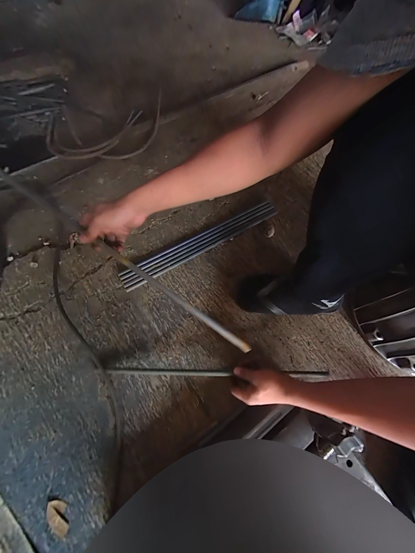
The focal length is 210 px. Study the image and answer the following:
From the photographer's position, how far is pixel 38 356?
0.490 meters

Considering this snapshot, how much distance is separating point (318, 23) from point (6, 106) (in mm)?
1523

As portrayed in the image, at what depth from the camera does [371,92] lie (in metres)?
0.186

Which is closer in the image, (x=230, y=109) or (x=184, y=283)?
(x=184, y=283)

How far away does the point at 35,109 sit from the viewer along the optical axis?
2.841 feet

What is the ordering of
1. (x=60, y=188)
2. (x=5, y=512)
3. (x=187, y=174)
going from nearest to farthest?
(x=187, y=174), (x=5, y=512), (x=60, y=188)

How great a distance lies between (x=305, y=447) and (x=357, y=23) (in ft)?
1.885

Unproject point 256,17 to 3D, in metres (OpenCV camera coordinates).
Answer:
(0.266, -1.397, 1.140)

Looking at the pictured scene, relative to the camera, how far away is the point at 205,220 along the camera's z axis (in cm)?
64.5

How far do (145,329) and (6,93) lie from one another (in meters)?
1.160

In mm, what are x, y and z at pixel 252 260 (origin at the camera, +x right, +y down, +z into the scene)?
(128, -44, 600)

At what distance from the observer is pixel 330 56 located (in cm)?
20.3

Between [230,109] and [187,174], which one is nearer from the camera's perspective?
[187,174]

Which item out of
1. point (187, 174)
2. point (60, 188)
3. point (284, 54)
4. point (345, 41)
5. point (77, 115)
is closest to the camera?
point (345, 41)

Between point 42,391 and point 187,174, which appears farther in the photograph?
point 42,391

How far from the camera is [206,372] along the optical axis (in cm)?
45.0

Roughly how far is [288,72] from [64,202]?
3.579 feet

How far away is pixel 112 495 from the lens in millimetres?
399

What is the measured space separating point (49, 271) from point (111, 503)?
530 mm

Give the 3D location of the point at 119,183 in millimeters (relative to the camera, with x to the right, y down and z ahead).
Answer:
(-296, -313, 712)

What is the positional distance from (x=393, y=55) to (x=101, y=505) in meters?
0.745

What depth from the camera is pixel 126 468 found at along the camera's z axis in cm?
41.7

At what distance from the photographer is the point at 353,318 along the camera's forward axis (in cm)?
55.9
